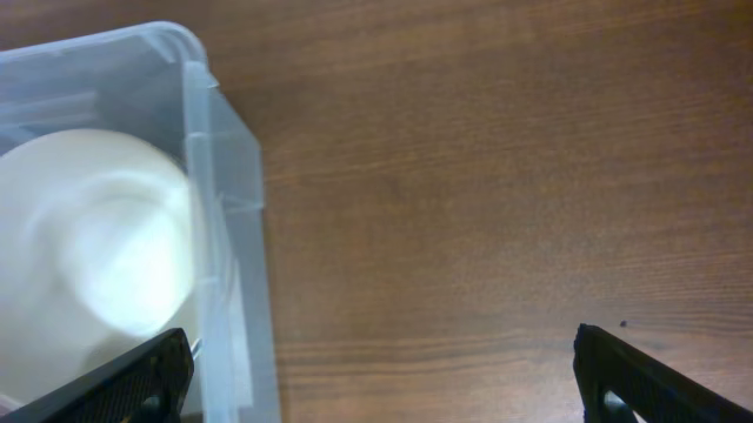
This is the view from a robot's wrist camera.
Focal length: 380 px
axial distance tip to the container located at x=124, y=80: 19.9 cm
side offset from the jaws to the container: left by 17.1 cm
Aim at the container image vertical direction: up
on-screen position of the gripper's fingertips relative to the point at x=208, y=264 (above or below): below
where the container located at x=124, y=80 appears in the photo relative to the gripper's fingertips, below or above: above
